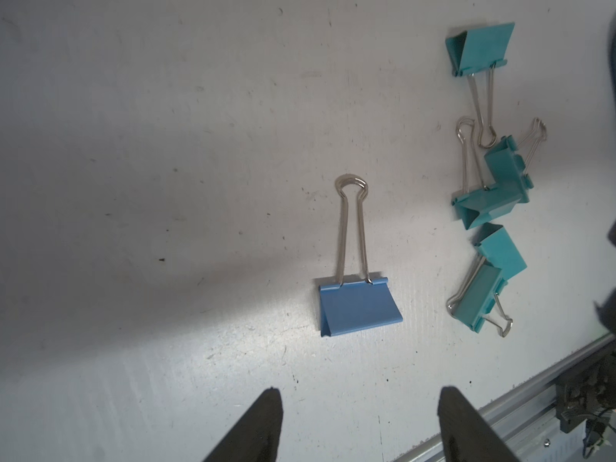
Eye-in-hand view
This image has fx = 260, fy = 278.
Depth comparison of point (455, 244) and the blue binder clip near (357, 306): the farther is point (455, 244).
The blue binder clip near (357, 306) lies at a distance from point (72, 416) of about 15.5 cm.
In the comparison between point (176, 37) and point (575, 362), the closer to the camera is point (176, 37).
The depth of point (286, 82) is 16.1 cm.
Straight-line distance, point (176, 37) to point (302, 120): 6.9 cm.
